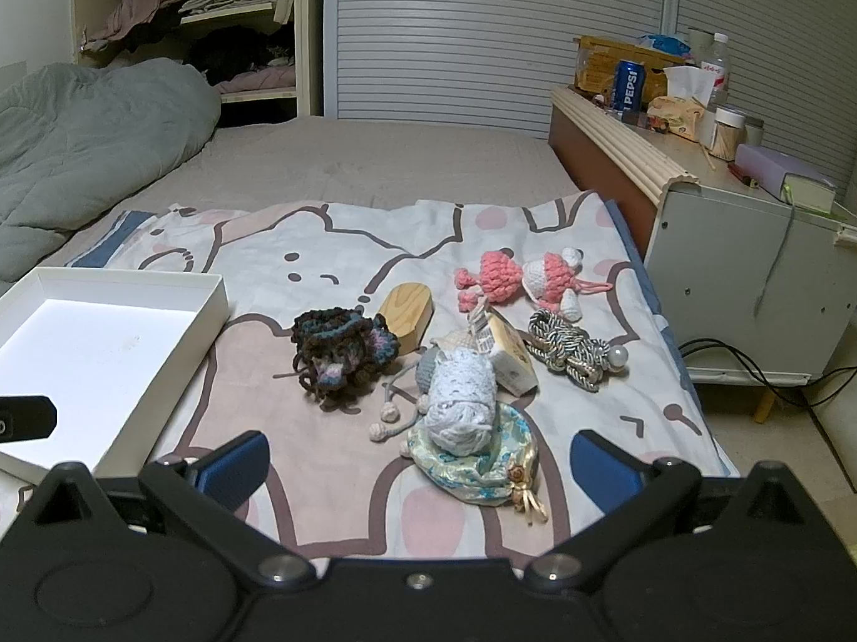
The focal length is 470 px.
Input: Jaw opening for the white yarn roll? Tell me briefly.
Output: Roughly 4.6 cm.
